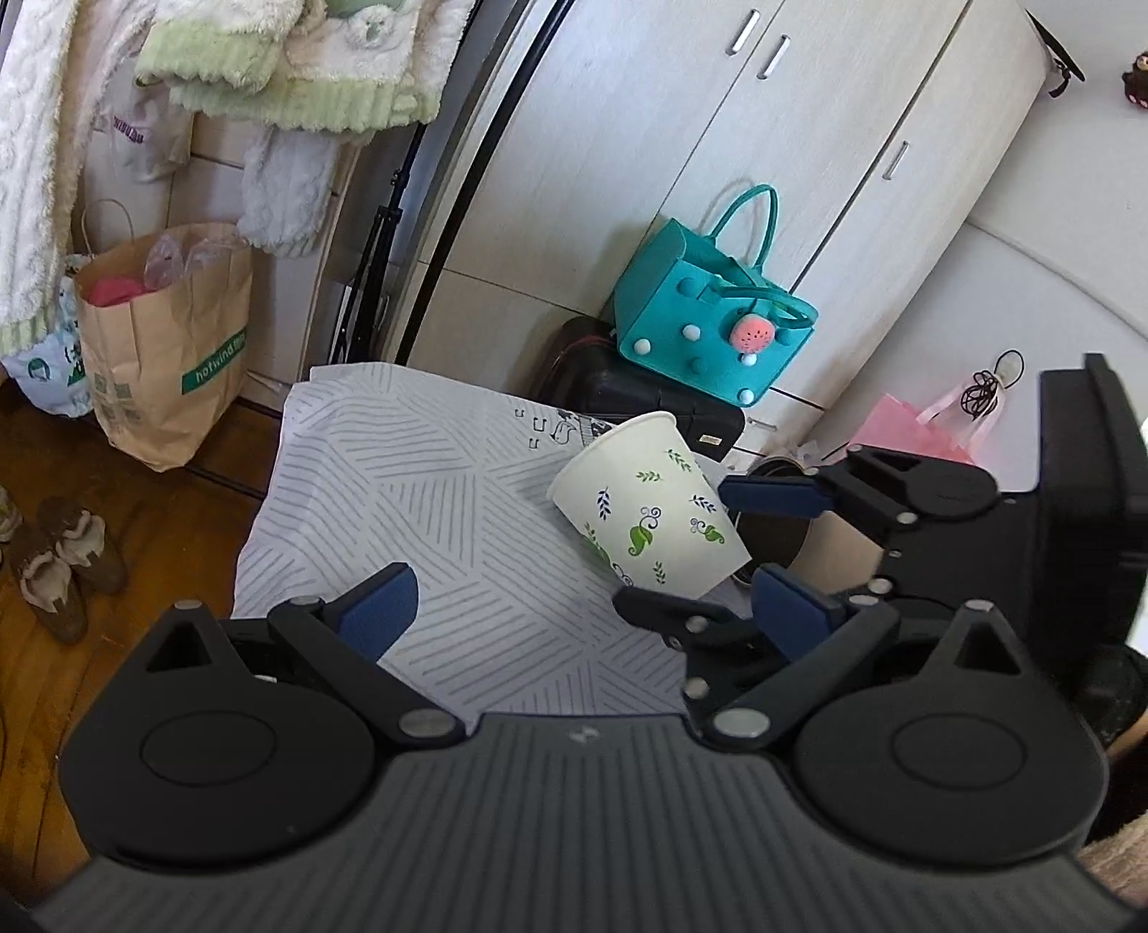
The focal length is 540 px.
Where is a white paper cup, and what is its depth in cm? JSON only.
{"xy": [636, 494], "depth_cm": 22.6}
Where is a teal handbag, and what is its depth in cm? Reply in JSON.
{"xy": [703, 319], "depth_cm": 79.9}
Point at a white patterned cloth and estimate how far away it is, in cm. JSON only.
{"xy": [428, 471], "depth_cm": 24.0}
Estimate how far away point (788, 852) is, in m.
0.038
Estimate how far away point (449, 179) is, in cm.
76.3
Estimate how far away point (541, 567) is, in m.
0.232
